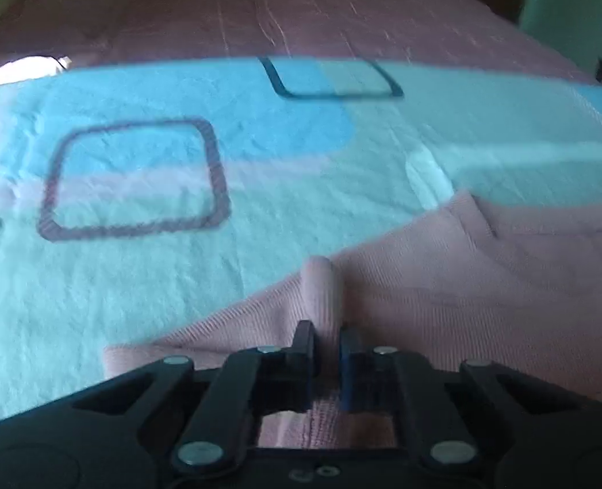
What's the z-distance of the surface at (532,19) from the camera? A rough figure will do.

Along the camera's viewing axis, the surface at (532,19) is 278 cm out.

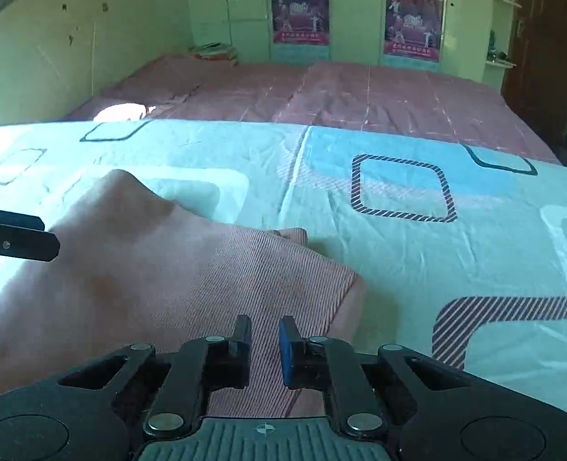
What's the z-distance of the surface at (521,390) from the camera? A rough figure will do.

Along the camera's viewing axis, the surface at (521,390) is 16 cm out.

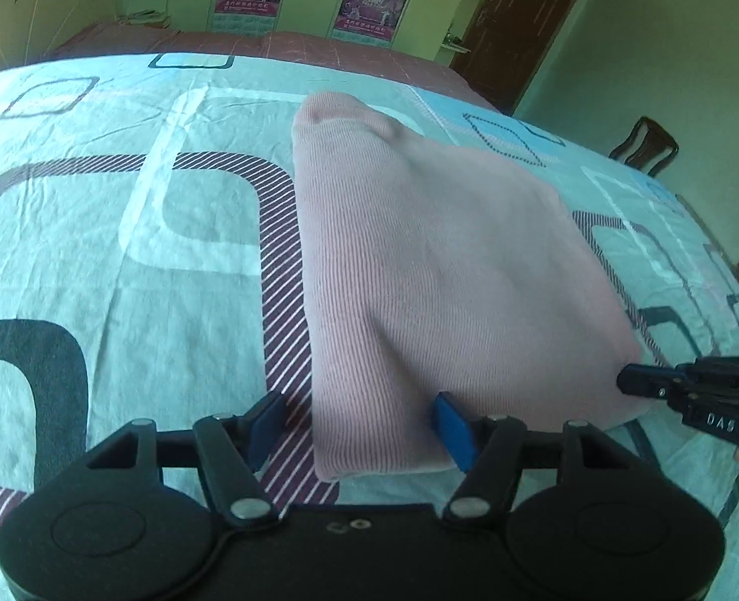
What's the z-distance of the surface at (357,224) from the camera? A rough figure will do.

Along the camera's viewing axis, the surface at (357,224) is 17 cm out.

